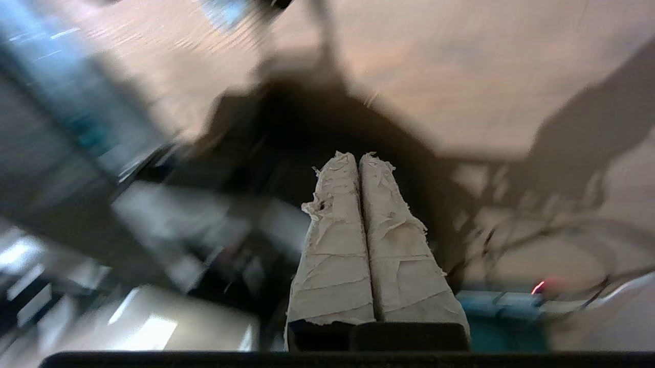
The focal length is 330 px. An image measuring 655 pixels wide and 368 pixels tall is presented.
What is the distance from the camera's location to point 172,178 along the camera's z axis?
2.119ft

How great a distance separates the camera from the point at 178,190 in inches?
24.43

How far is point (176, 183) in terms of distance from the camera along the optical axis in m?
0.64

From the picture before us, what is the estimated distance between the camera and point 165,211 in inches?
25.07

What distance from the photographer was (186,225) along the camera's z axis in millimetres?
632

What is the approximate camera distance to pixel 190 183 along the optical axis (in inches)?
24.86
